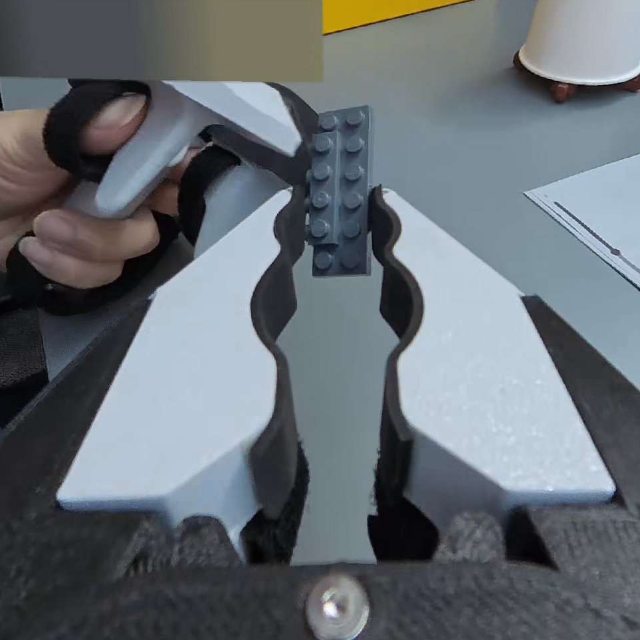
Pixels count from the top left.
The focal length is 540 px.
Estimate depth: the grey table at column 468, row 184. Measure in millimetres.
306
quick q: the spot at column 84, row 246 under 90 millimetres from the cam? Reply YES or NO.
NO
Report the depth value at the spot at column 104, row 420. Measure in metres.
0.077
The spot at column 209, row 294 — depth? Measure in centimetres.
9.7
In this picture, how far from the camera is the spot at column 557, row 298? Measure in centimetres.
24.5
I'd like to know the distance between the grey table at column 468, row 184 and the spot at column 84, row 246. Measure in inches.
8.2
